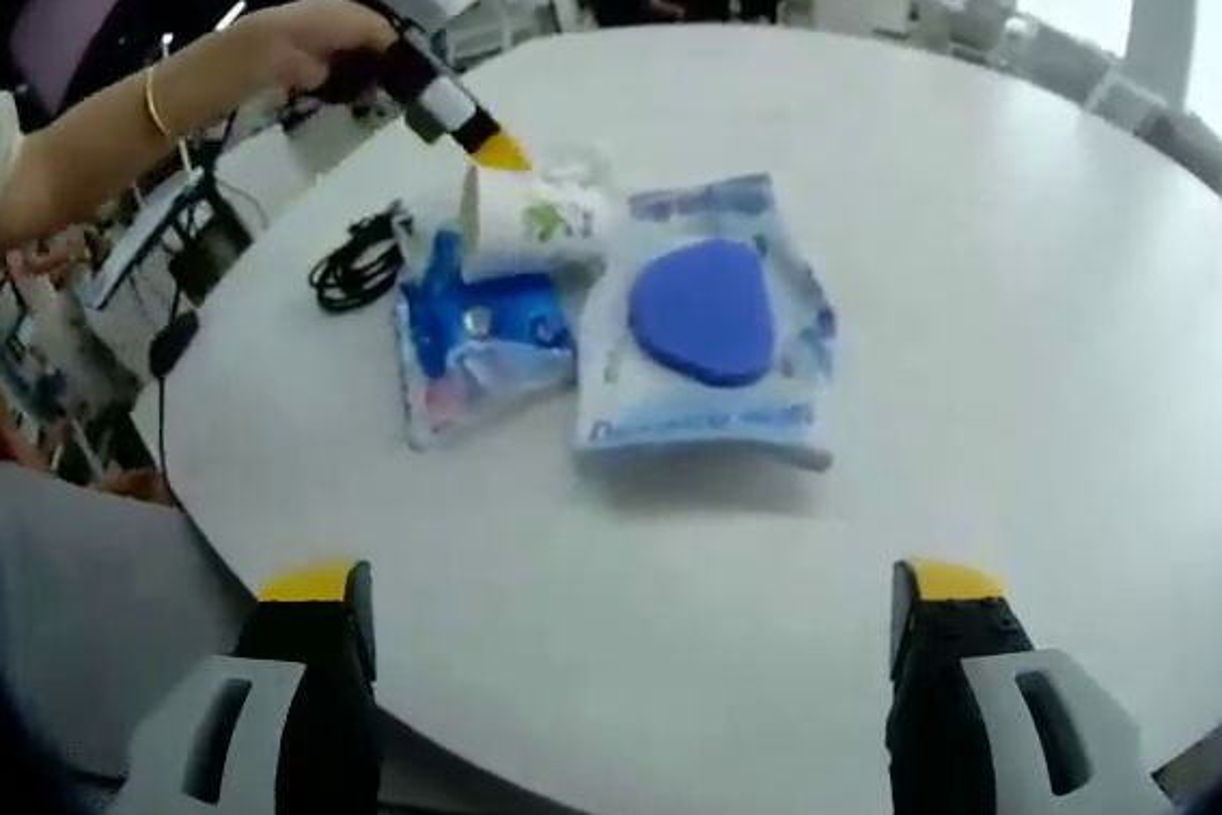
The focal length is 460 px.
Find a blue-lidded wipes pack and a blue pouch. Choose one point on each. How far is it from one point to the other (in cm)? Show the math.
Blue-lidded wipes pack: at (705, 324), depth: about 22.3 cm
Blue pouch: at (479, 335), depth: about 21.6 cm
Offset in the image plane: about 11.1 cm
Depth offset = 22.3 - 21.6 = 0.7 cm
Total distance = sqrt(offset in the image plane^2 + depth offset^2) = sqrt(11.1^2 + 0.7^2) = 11.1 cm
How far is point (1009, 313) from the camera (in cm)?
21.7
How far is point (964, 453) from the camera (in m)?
0.17
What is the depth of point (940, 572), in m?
0.08
